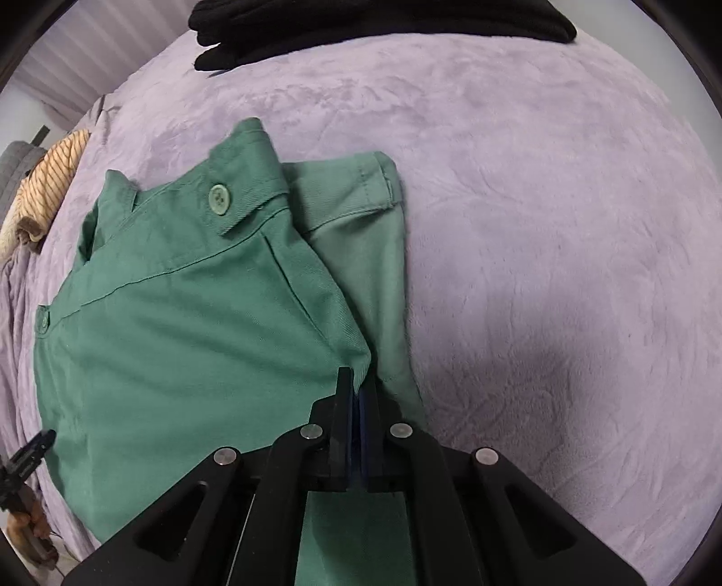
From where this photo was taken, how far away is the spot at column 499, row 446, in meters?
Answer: About 0.091 meters
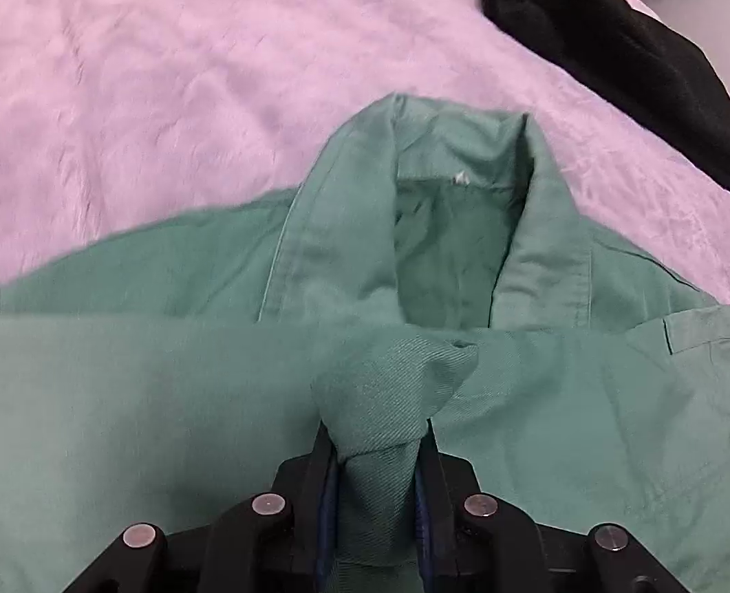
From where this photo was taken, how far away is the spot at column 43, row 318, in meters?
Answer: About 0.126 meters
